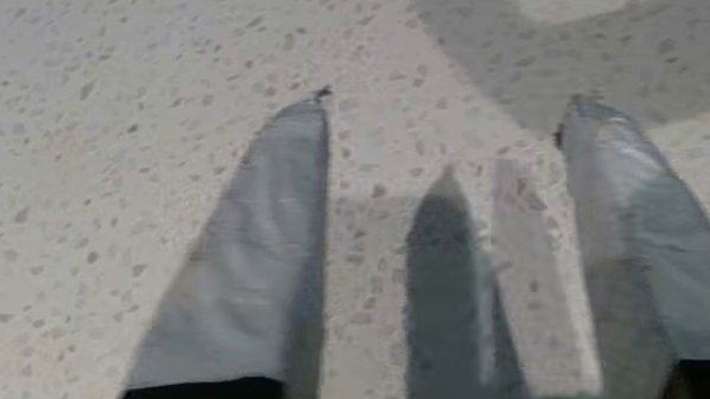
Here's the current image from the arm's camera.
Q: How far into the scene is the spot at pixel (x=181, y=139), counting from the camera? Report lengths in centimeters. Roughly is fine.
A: 20 cm
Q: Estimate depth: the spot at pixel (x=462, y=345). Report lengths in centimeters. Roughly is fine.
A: 17 cm
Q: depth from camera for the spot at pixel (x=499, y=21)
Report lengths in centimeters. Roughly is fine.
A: 20 cm
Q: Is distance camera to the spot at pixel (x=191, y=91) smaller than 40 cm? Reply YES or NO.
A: YES
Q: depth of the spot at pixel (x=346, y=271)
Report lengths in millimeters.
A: 180 mm
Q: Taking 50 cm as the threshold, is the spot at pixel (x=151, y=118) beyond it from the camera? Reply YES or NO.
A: NO
